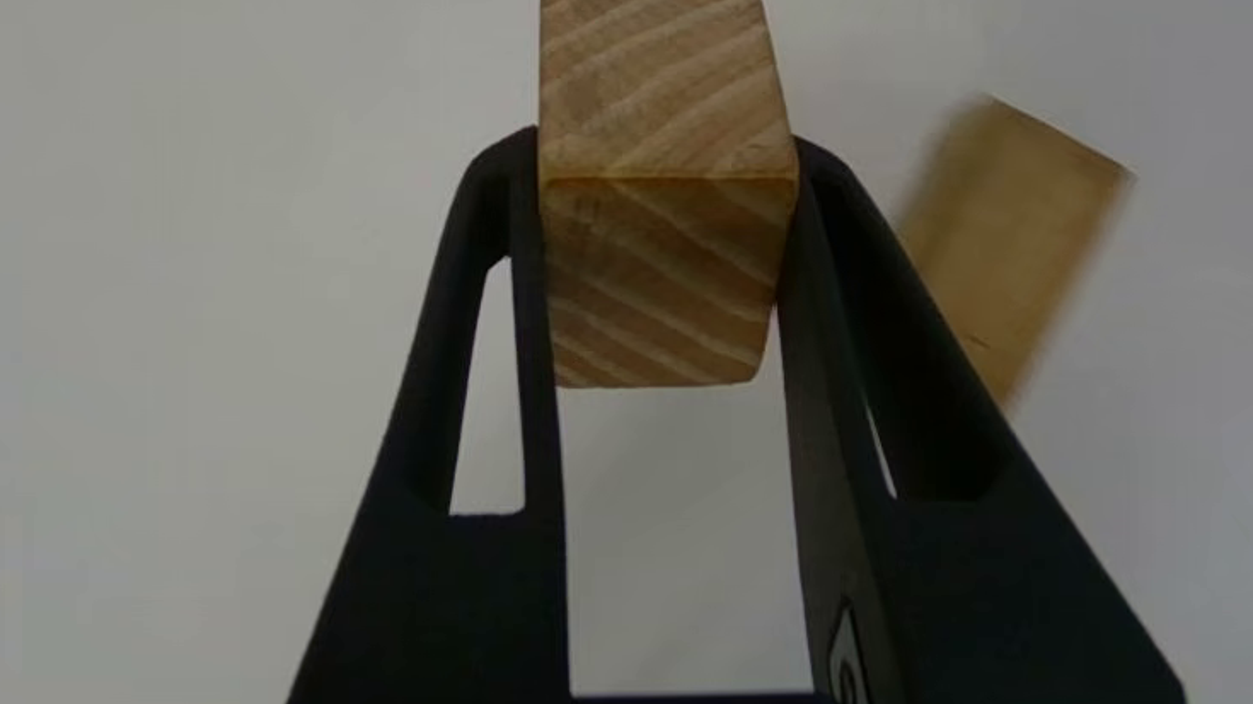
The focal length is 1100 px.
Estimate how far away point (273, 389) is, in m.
0.270
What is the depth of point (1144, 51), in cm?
27.3
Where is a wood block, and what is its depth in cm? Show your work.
Location: (667, 166)
Endpoints: (539, 178), (798, 178)
Size in pixels = 798 - 539 = 259 px
Actual size ≈ 2.4 cm
Distance from the camera = focal length · actual size / size in pixels = 1100 · 2.4 / 259 = 10.2 cm
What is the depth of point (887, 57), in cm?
27.3
